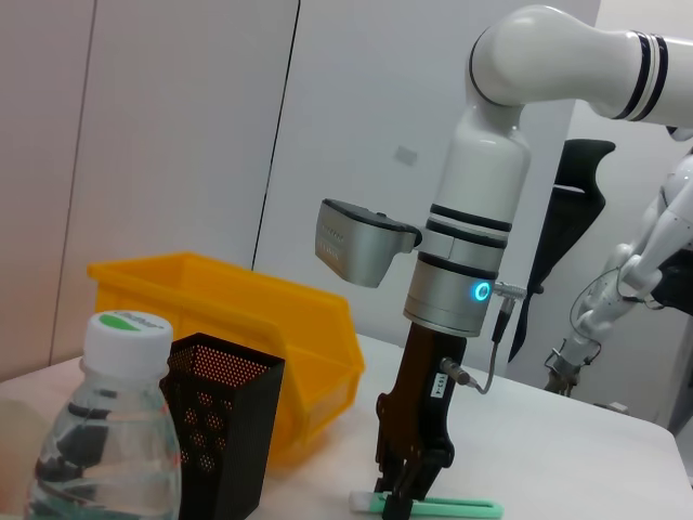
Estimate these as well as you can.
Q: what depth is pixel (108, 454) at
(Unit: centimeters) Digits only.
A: 24.3
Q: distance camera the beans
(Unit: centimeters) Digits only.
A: Beans not found.
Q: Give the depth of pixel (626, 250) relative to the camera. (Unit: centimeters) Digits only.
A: 212.0
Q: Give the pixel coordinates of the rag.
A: Not found.
